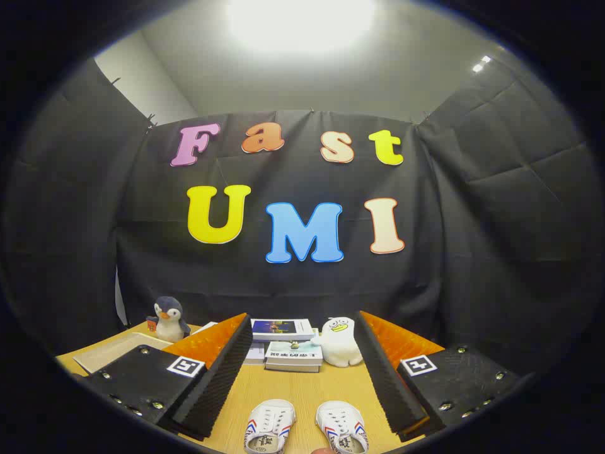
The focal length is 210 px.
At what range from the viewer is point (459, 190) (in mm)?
764

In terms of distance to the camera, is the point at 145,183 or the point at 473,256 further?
the point at 145,183

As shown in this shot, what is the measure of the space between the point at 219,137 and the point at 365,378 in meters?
1.438

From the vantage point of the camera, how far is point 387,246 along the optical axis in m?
0.936

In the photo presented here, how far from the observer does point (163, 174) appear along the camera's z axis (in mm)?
988

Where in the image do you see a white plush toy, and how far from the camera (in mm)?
(338,342), 514 mm

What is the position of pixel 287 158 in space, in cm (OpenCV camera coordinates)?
(-8.1, -41.3, 103.2)

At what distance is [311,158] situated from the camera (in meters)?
1.035

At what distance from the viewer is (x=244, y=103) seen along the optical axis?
87.30 inches

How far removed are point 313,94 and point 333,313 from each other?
2649 mm

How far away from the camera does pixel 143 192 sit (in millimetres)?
956

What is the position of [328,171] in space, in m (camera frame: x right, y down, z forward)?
(0.133, -0.330, 1.023)

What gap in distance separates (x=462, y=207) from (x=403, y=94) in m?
2.111

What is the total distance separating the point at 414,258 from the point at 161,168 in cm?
153.1

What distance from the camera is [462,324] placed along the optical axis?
600 millimetres

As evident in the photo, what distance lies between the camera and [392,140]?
1.049 metres

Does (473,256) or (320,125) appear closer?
(473,256)

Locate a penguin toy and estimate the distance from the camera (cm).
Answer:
(169, 318), 53.1 cm

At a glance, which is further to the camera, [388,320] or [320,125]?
[320,125]
